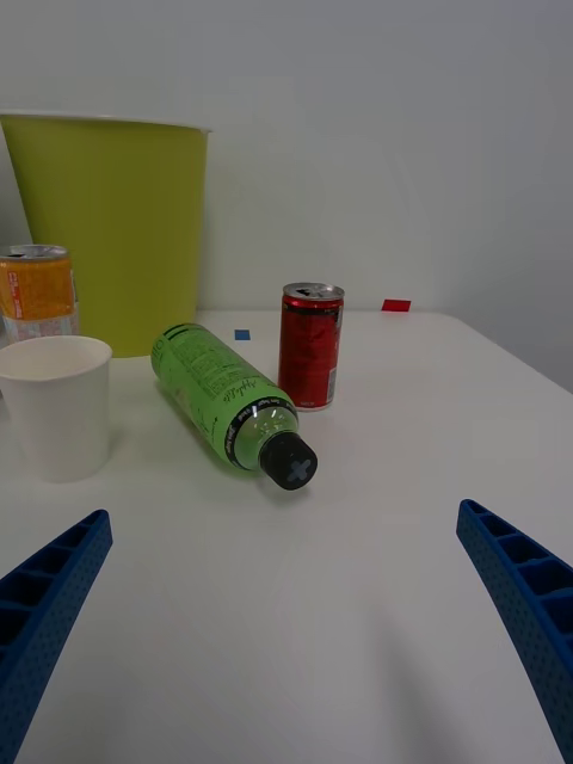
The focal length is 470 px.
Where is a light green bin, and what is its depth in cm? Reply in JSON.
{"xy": [110, 228], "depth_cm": 43.9}
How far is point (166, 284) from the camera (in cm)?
49.6
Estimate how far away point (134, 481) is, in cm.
31.8
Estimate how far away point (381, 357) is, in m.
0.549
